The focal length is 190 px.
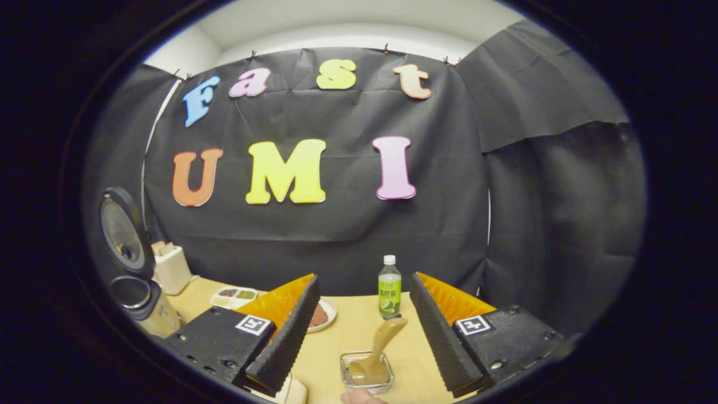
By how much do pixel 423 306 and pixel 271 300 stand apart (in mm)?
100

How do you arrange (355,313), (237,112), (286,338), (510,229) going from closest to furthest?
(286,338), (355,313), (510,229), (237,112)

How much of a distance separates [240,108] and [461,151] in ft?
3.614

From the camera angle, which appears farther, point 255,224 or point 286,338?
point 255,224

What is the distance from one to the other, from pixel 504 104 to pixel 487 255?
2.674 ft

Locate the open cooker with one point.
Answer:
[140, 293]

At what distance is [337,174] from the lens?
2.484ft

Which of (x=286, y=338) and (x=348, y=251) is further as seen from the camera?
(x=348, y=251)

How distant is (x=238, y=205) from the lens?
2.296 feet

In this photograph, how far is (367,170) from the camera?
2.484ft

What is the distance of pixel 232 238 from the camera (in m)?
0.688

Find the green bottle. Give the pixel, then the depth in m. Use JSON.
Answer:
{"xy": [389, 286], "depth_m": 0.441}

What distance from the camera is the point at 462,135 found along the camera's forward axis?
2.476 ft

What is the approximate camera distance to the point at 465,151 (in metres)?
0.752

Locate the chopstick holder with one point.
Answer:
[366,372]

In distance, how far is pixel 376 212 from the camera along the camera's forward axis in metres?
0.745

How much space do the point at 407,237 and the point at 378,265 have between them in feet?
0.578

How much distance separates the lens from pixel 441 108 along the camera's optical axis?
75.7 centimetres

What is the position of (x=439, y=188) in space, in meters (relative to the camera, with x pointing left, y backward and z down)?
(-0.344, -0.760, -0.067)

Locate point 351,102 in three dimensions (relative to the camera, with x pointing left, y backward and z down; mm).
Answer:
(38, -769, -523)

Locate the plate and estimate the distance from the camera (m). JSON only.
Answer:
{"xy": [324, 315], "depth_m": 0.453}

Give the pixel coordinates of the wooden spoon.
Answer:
[382, 347]

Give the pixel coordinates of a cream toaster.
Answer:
(170,265)
